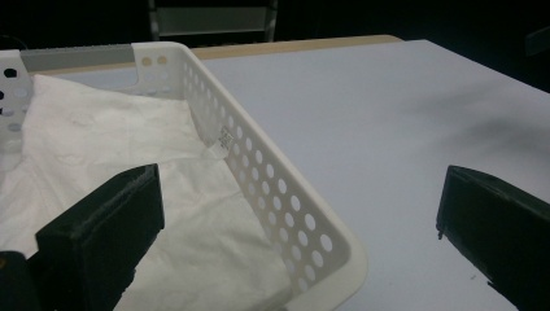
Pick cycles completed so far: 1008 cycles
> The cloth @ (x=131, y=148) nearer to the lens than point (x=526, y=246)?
no
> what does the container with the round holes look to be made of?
plastic
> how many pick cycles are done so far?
1008 cycles
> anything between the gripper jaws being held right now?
no, nothing held
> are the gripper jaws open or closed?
The jaws are wide open.
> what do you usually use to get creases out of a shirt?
an iron
